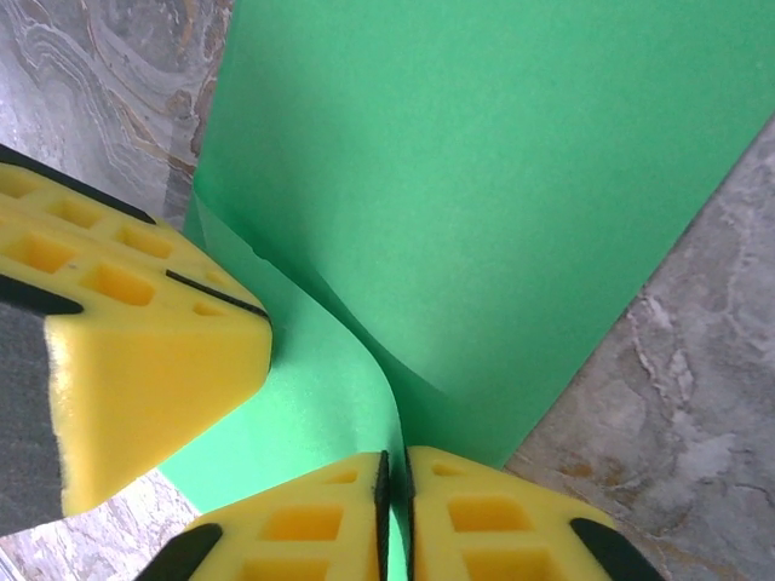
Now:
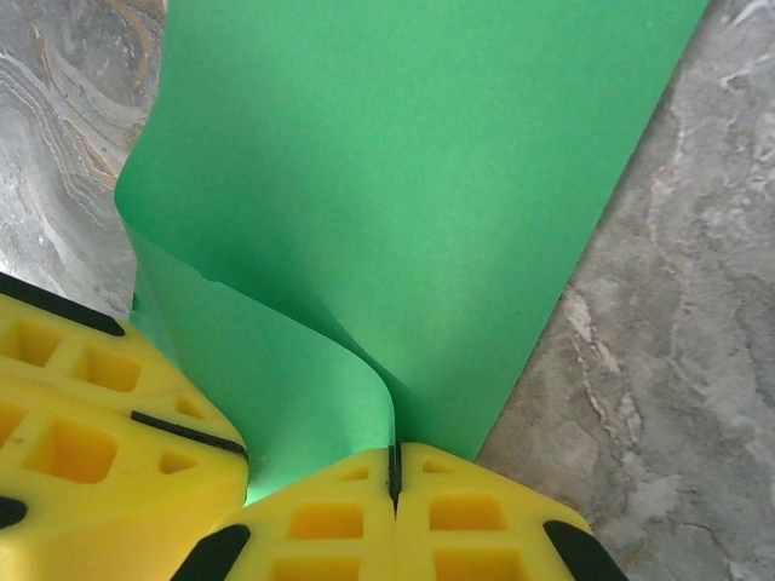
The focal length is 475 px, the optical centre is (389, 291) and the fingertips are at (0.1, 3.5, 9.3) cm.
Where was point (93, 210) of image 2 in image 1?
[134, 178]
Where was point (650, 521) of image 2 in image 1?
[700, 482]
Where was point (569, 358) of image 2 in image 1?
[618, 316]
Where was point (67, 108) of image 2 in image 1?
[110, 77]
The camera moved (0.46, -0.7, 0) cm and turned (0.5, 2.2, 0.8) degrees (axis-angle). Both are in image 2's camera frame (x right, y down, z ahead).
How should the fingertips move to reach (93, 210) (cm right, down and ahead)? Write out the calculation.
In image 1: (134, 178)
Lens distortion: small
Corrected for the turn = (134, 178) rotated by (-0.5, -2.2, -0.8) degrees = (109, 184)
Parallax in y = 184 − 210 = -26 px
Pixels from centre = 184 − 291 = -107 px
Depth = (focal length × move down − pixels from centre × move ahead) ÷ parallax = (475 × (-0.7) − (-107) × 0) ÷ (-26) = (-332.5 − 0) ÷ (-26) = -332.5 ÷ (-26) = 12.8 cm
Right of the camera = (x − centre x) × depth ÷ focal length = (93 − 389) × 12.8 ÷ 475 = -8.0 cm
Down from the camera = (y − centre y) × depth ÷ focal length = (210 − 291) × 12.8 ÷ 475 = -2.2 cm
Offset = (right, down, depth) − fingertips = (-8.0, -2.2, 12.8) − (0.1, 3.5, 9.3) = (-8.1, -5.7, 3.5) cm
Would closing now pinch that exact spot? no
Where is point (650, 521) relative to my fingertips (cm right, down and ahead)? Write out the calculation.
In image 1: (700, 482)
Lens distortion: small
Corrected for the turn = (700, 482) rotated by (-0.5, -2.2, -0.8) degrees = (678, 478)
Parallax in y = 478 − 521 = -43 px
Pixels from centre = 478 − 291 = 187 px
Depth = (focal length × move down − pixels from centre × move ahead) ÷ parallax = (475 × (-0.7) − 187 × 0) ÷ (-43) = (-332.5 − 0) ÷ (-43) = -332.5 ÷ (-43) = 7.7 cm
Right of the camera = (x − centre x) × depth ÷ focal length = (650 − 389) × 7.7 ÷ 475 = 4.2 cm
Down from the camera = (y − centre y) × depth ÷ focal length = (521 − 291) × 7.7 ÷ 475 = 3.7 cm
Offset = (right, down, depth) − fingertips = (4.2, 3.7, 7.7) − (0.1, 3.5, 9.3) = (4.1, 0.2, -1.6) cm
Would closing now pinch that exact spot? maybe
